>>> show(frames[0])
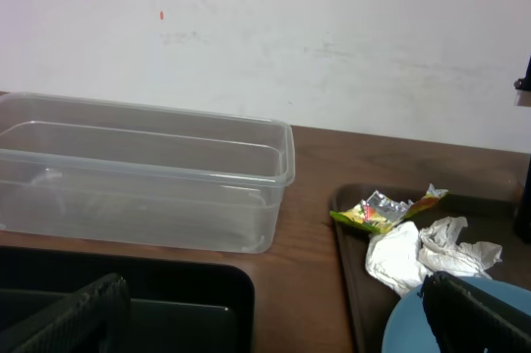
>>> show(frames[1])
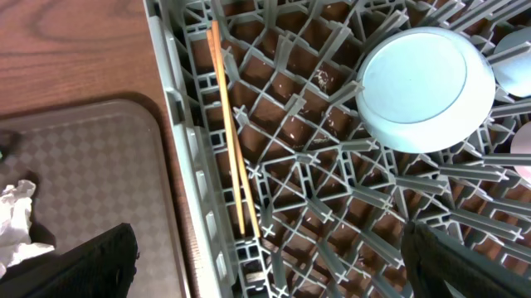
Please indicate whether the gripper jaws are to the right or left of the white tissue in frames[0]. left
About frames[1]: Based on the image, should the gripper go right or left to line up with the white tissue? left
